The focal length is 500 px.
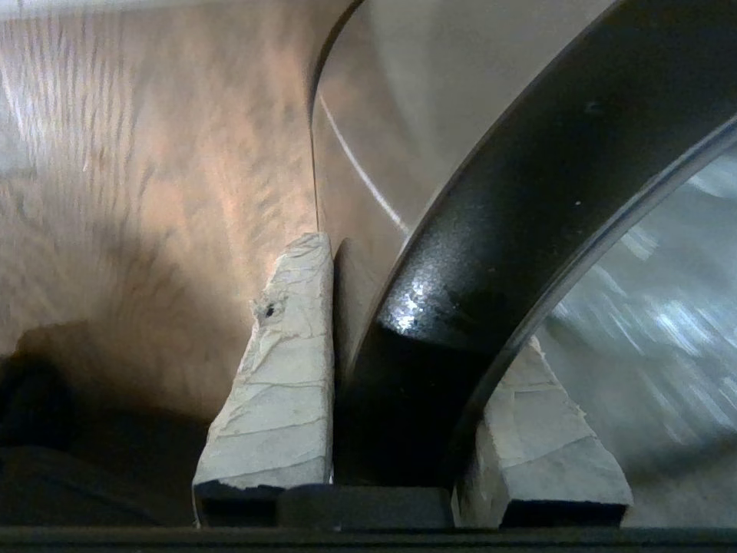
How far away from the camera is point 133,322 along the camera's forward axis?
528mm

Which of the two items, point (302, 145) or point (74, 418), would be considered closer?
point (302, 145)

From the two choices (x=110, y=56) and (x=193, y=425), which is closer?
(x=110, y=56)

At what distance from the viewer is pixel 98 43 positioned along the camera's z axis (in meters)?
0.400

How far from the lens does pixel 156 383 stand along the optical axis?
0.568 meters

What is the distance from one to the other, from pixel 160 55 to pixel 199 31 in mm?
40

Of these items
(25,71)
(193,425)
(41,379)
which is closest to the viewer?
(25,71)

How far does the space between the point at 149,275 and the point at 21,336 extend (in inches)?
6.86

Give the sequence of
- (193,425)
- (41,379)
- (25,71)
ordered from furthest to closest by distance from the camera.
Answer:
1. (193,425)
2. (41,379)
3. (25,71)

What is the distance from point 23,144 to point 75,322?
19.4 cm

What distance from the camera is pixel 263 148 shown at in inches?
17.86

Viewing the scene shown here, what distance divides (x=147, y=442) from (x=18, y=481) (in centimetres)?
18.9

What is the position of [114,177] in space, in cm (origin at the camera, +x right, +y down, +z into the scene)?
(-24.1, -9.4, 45.3)

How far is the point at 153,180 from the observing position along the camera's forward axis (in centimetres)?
45.8

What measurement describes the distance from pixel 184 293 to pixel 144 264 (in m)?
0.051

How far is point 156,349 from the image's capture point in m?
0.546

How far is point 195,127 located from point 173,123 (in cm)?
1.9

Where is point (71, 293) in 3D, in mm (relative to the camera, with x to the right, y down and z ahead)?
(-318, 18, 505)

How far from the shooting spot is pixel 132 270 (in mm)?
499

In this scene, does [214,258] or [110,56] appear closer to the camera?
[110,56]

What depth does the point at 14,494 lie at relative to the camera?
13.70 inches

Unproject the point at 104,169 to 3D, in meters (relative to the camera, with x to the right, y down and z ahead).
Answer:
(-0.249, -0.101, 0.448)

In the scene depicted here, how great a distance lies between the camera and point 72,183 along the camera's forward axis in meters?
0.452
